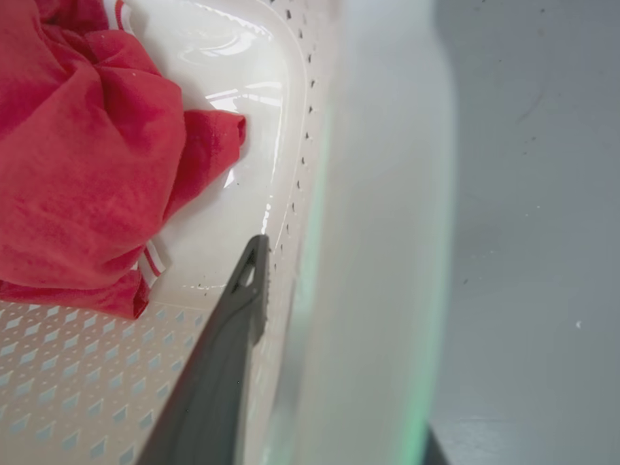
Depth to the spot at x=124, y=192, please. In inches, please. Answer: Close to 6.0 in.
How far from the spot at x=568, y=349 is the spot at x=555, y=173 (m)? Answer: I get 0.123 m.
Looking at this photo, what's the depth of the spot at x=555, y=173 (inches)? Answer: It's 8.2 in away.
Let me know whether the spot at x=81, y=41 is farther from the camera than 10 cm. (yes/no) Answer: yes
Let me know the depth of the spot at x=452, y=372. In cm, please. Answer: The spot at x=452, y=372 sits about 24.4 cm away.
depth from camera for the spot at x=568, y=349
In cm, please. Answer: Approximately 23.9 cm.
